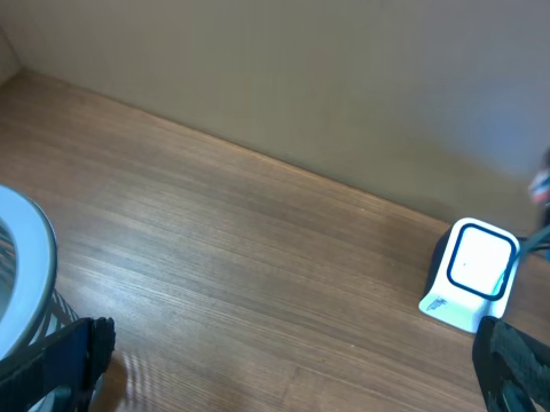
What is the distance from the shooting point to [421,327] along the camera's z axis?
0.481 meters

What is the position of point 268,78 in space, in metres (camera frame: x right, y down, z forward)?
(-0.008, -0.170, 0.497)

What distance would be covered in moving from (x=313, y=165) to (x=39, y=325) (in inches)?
18.05

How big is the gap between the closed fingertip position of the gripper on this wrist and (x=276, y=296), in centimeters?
40.5

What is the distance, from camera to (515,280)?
0.526 m

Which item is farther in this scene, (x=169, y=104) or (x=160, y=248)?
(x=169, y=104)

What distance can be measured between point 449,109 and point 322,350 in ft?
1.080

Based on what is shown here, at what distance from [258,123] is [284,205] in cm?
13.2

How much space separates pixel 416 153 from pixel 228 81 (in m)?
0.280

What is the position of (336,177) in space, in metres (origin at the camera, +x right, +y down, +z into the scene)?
(0.099, -0.045, 0.597)

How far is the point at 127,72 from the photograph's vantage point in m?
0.596

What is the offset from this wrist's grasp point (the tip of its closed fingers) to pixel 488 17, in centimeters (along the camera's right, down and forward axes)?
(19.7, -21.0, 24.1)

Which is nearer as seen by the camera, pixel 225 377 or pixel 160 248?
pixel 225 377

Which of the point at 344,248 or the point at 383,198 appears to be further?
the point at 383,198

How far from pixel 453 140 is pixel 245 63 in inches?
11.19

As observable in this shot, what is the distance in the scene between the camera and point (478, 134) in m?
0.436

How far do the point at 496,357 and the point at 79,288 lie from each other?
0.502 m

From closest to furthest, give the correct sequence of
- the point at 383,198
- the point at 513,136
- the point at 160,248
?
1. the point at 513,136
2. the point at 160,248
3. the point at 383,198

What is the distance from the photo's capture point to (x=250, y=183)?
1.917ft

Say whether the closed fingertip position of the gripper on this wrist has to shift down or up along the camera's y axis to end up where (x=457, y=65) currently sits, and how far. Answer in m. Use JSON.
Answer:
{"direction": "up", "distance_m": 0.182}

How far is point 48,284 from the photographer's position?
0.201m

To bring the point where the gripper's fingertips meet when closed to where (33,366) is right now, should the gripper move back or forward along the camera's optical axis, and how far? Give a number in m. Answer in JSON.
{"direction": "back", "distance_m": 0.023}

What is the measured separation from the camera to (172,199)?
560 mm

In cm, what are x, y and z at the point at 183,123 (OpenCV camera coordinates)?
(-15.4, -14.1, 63.8)

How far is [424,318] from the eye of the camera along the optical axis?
48.8cm

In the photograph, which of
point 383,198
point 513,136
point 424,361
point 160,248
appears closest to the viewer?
point 513,136

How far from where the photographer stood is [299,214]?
1.840 ft
